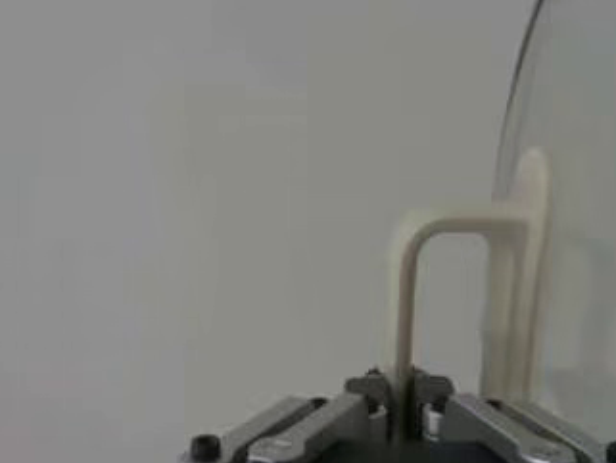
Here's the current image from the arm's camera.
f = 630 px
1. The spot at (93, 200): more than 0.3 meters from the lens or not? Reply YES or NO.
YES
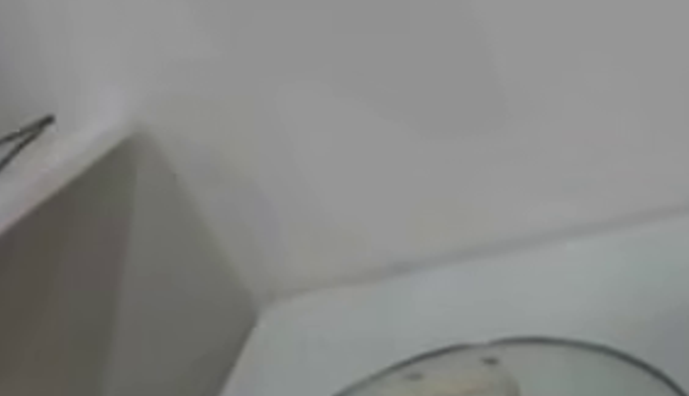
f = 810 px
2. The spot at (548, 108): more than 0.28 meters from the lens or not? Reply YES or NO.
YES
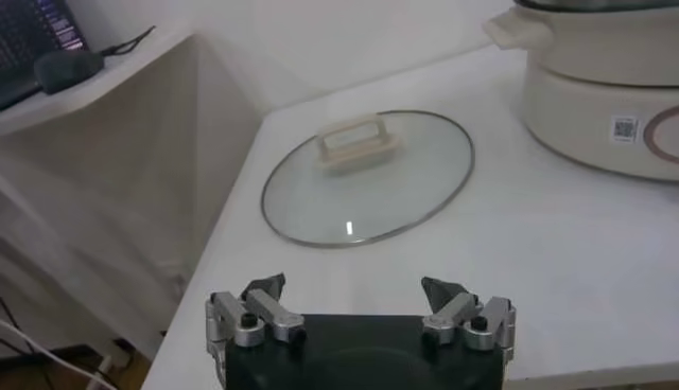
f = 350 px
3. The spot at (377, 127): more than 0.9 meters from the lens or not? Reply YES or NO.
NO
